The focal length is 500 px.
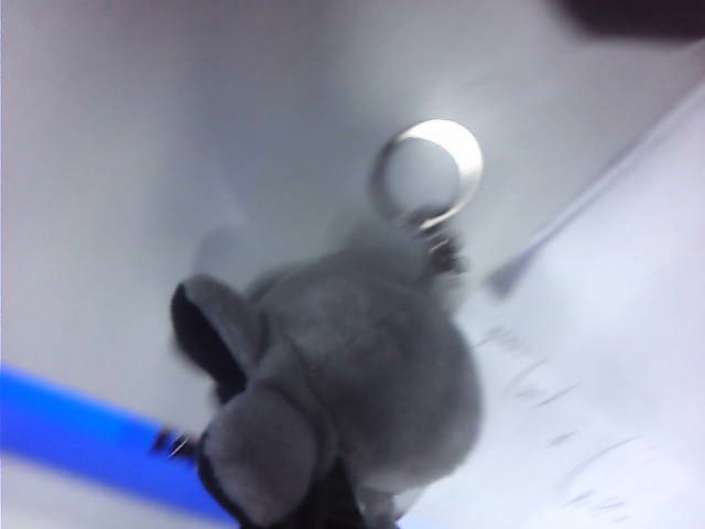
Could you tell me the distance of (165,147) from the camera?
0.124m

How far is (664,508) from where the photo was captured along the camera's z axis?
0.598 ft

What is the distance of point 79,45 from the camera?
0.373ft

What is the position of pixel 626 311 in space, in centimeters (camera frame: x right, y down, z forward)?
(7.6, 1.4, 14.3)

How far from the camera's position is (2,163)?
0.413ft

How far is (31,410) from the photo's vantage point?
0.165 metres

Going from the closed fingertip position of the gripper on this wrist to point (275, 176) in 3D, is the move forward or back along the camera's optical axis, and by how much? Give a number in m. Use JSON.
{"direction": "forward", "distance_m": 0.031}

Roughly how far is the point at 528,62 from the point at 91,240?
0.389 feet

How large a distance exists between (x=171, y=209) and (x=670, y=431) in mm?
169

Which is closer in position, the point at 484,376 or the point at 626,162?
the point at 626,162

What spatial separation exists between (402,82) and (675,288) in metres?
0.095

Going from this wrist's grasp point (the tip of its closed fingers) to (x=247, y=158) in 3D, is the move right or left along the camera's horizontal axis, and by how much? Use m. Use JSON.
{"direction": "left", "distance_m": 0.019}

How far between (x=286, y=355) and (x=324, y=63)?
66 millimetres

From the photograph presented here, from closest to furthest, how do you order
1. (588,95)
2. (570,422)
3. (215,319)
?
1. (215,319)
2. (588,95)
3. (570,422)

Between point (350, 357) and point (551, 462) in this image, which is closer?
point (350, 357)

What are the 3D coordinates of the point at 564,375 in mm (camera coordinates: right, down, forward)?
(63, 34, 154)

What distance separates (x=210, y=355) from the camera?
9.7 centimetres

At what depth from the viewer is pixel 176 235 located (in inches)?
5.29

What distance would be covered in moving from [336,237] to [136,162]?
0.053 metres

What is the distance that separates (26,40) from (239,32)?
49 millimetres

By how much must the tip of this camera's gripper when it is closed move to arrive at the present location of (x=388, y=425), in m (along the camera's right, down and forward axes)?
(0.015, -0.006, 0.000)

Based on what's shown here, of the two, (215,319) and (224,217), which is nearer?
(215,319)

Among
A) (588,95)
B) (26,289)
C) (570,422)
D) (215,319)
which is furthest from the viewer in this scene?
(570,422)

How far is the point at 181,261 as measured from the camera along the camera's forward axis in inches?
5.43

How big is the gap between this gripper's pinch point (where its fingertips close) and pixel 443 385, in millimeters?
30

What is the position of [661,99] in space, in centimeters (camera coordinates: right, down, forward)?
(7.0, -3.8, 11.7)

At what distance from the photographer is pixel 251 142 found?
0.403ft
